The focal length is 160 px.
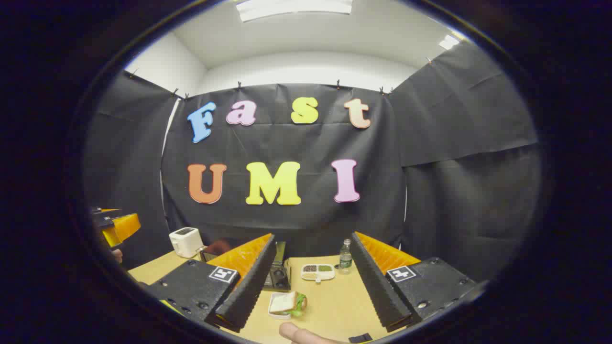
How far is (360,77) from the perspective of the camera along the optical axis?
1144 mm

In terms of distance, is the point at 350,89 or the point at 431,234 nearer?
the point at 431,234

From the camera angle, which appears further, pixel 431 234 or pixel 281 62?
pixel 281 62

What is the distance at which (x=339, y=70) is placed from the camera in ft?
3.815

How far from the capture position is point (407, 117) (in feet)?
2.899

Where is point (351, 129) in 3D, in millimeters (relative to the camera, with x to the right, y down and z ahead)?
(317, -379, 1042)

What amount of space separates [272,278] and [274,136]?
950 millimetres

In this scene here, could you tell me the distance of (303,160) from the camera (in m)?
1.020

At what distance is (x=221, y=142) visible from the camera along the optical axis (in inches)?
37.26

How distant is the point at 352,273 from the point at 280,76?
5.704ft

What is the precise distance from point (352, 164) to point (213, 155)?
3.174 ft

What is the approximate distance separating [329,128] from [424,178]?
0.759 m

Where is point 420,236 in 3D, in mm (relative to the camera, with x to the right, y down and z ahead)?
(728, 443, 713)

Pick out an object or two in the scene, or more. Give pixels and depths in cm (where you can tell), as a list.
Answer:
- bottle (345, 257): 57.8 cm
- divided tray (317, 272): 61.9 cm
- wooden tabletop (330, 306)
- sandwich (286, 303)

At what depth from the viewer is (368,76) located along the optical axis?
3.774 ft

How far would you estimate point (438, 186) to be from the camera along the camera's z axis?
2.113 feet

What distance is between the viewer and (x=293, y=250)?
898 mm

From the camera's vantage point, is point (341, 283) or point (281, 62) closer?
point (341, 283)
